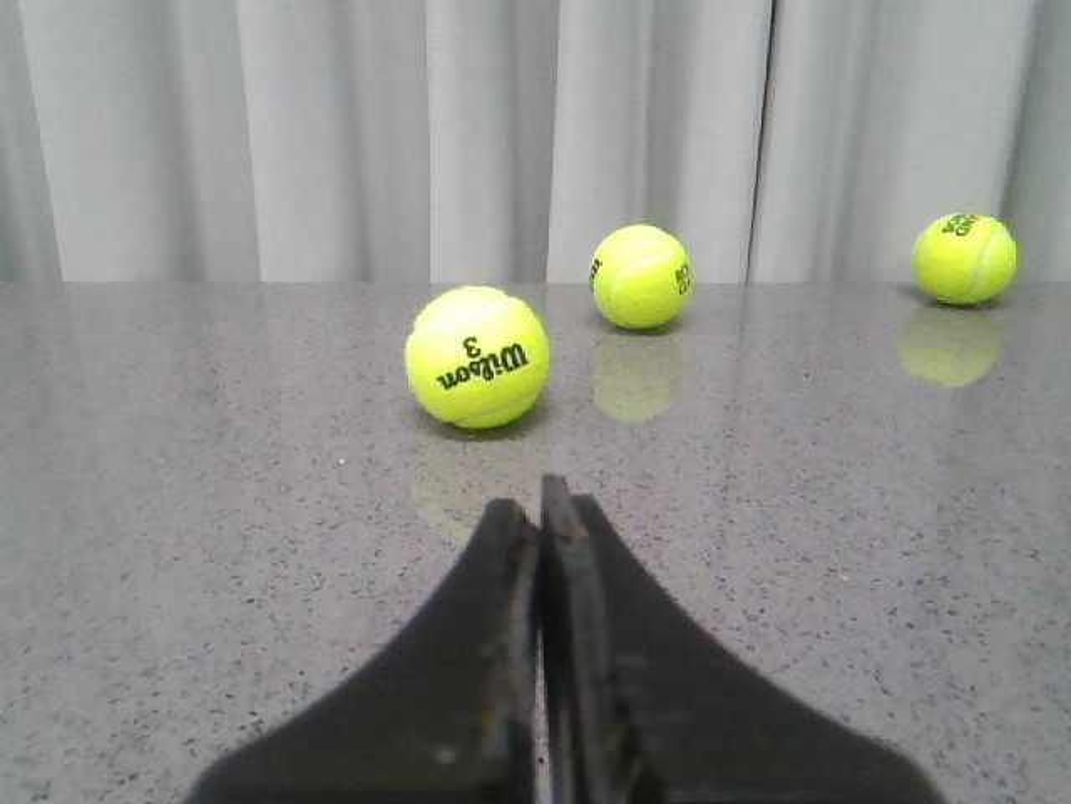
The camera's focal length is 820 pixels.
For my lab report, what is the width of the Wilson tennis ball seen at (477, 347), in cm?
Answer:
6.9 centimetres
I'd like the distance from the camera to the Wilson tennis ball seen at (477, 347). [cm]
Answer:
37.7 centimetres
